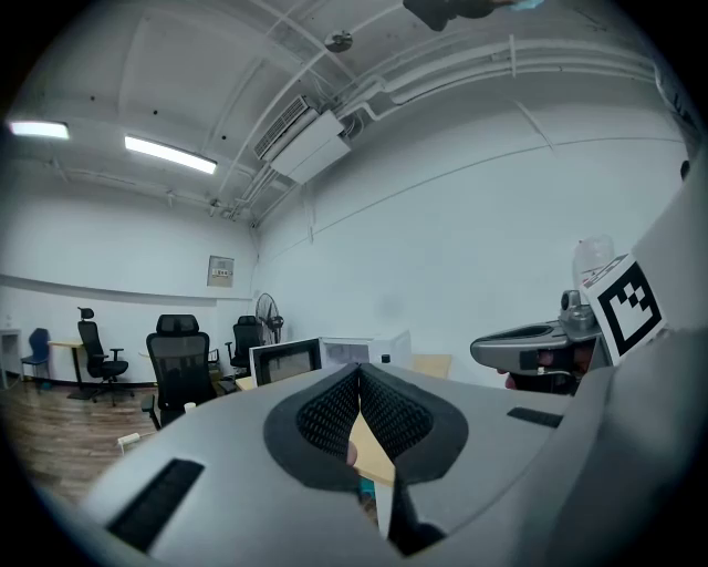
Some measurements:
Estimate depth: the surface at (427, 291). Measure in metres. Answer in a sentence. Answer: The camera is 1.20 meters from the surface at (427, 291).
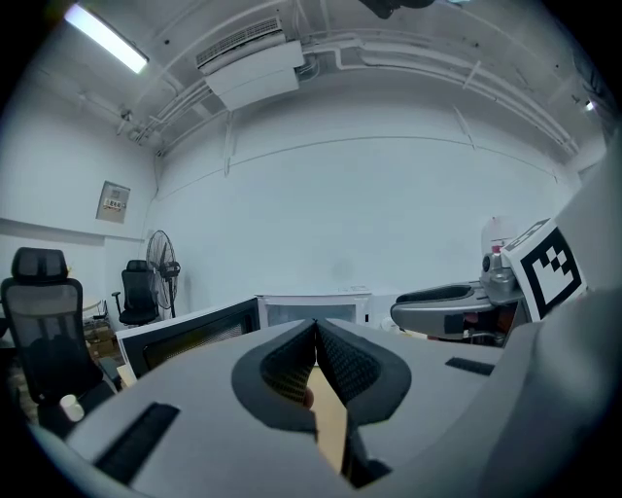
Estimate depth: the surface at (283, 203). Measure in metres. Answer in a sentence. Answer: The camera is 1.18 meters from the surface at (283, 203).
